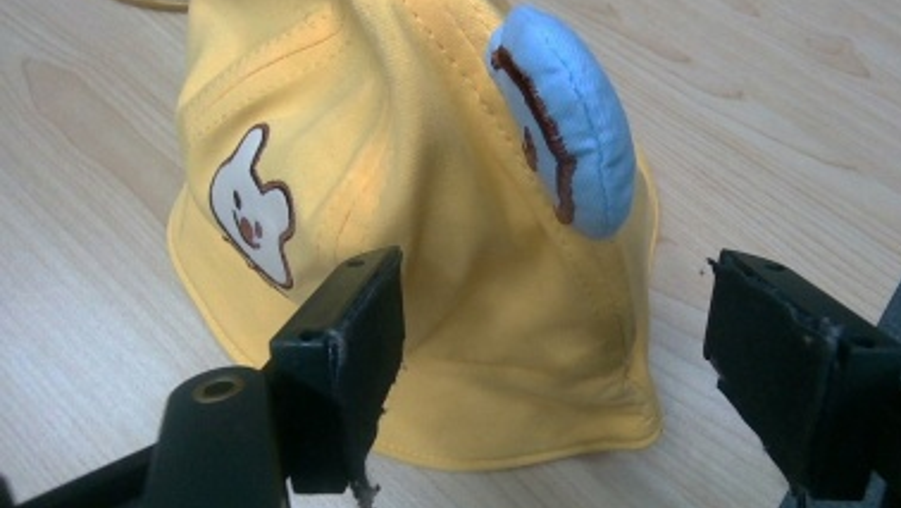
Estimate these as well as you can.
**Would shifting the blue ear to the left, in the camera's view, reduce its clearance from the yellow hat?**
yes

**If a vertical line swept across the image from left to right, which would it hit last: the blue ear or the yellow hat?**
the blue ear

